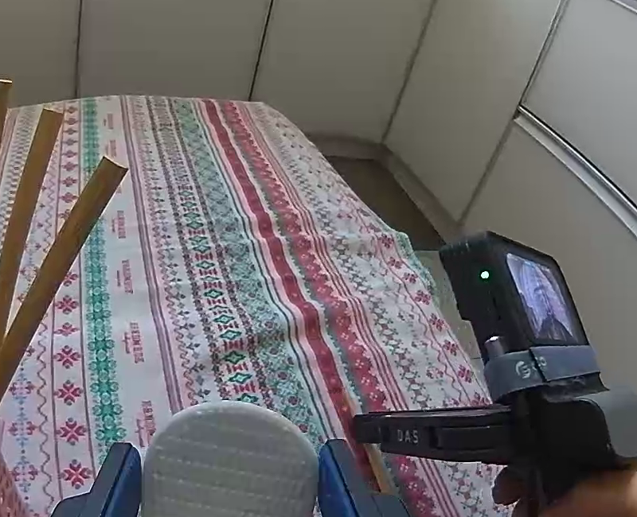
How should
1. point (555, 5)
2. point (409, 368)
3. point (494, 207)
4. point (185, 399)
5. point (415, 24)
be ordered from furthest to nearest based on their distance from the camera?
point (415, 24) → point (494, 207) → point (555, 5) → point (409, 368) → point (185, 399)

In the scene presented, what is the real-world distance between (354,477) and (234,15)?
1.064 metres

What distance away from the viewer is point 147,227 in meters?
0.423

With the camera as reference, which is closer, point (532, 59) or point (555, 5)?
point (555, 5)

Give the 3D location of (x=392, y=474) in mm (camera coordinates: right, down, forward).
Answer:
(54, 143, 306)

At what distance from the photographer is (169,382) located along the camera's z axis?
0.998 feet

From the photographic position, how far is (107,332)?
1.041 ft

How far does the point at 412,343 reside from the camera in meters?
0.408

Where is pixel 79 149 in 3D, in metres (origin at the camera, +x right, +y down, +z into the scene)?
(-0.259, -0.130, 0.491)

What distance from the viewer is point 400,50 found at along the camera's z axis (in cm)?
116.9

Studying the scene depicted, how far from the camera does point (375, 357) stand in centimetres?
37.9

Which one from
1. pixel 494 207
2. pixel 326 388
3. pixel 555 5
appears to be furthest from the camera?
pixel 494 207

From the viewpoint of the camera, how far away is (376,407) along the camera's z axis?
344mm

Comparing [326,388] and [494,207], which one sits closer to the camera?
[326,388]

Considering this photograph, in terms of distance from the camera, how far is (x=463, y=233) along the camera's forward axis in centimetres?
109.0

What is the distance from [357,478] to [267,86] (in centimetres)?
112.8

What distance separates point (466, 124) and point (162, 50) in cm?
68.4

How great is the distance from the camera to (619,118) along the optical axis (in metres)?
0.703

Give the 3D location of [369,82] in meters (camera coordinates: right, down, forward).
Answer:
(0.141, -0.454, 1.206)

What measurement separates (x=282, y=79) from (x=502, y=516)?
104.1cm

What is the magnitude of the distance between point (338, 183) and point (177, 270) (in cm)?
25.5

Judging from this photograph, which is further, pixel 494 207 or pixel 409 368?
pixel 494 207

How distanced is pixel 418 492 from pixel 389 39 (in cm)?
110.3
